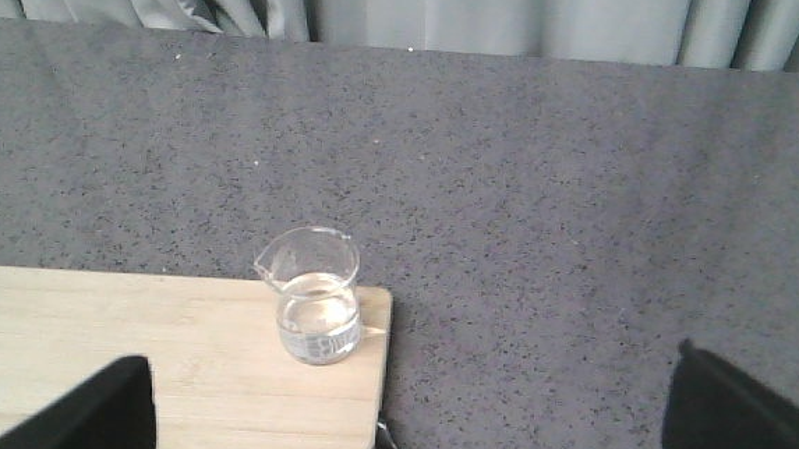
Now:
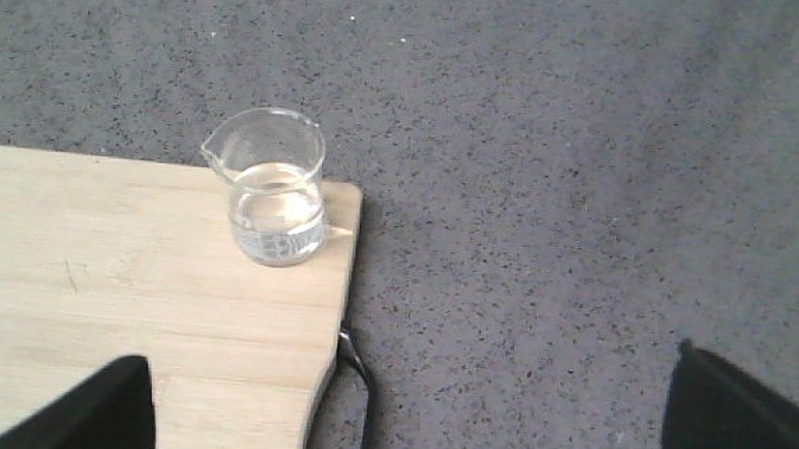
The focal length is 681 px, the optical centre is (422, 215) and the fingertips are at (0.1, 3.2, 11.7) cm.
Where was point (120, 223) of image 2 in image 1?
[183, 333]
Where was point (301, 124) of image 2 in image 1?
[338, 239]
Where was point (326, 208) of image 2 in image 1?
[361, 310]
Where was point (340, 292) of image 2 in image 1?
[377, 385]
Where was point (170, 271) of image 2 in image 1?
[227, 373]
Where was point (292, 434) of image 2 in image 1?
out of view
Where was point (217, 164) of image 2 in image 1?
[267, 276]
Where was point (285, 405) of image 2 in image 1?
out of view
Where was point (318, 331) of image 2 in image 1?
[358, 421]
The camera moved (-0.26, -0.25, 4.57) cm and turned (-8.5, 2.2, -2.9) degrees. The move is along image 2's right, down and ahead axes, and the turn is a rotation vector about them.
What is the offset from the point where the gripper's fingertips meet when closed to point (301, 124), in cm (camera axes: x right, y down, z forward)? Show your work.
Match in image 1: (338, 239)
Lens distortion: small
Corrected for the turn = (338, 239) rotated by (8.5, -2.2, 2.9) degrees = (312, 132)
Parallax in x = 312 − 301 = 11 px
Pixels from centre = 312 − 422 = -110 px
Depth = (focal length × move right − pixels from centre × move ahead) ÷ parallax = (681 × (-0.26) − (-110) × 4.57) ÷ 11 = (-177.06 − (-502.7)) ÷ 11 = 325.64 ÷ 11 = 29.6 cm
Right of the camera = (x − centre x) × depth ÷ focal length = (301 − 422) × 29.6 ÷ 681 = -5.3 cm
Down from the camera = (y − centre y) × depth ÷ focal length = (124 − 215) × 29.6 ÷ 681 = -4.0 cm
From the fingertips = (right, down, depth) − fingertips = (-5.3, -4.0, 29.6) − (0.1, 3.2, 11.7) = (-5.4, -7.2, 17.9) cm
If I closed now, would that point be between the fingertips? no
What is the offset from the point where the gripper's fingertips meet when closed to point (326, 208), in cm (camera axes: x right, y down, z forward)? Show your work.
Match in image 1: (361, 310)
Lens distortion: small
Corrected for the turn = (361, 310) rotated by (8.5, -2.2, 2.9) degrees = (333, 205)
Parallax in x = 333 − 326 = 7 px, too small to triangulate
Estimated depth ≈ 34.9 cm
Right of the camera = (x − centre x) × depth ÷ focal length = (326 − 422) × 34.9 ÷ 681 = -4.9 cm
Down from the camera = (y − centre y) × depth ÷ focal length = (208 − 215) × 34.9 ÷ 681 = -0.4 cm
From the fingertips = (right, down, depth) − fingertips = (-4.9, -0.4, 34.9) − (0.1, 3.2, 11.7) = (-5.0, -3.6, 23.2) cm
If I closed now, would that point be between the fingertips? no
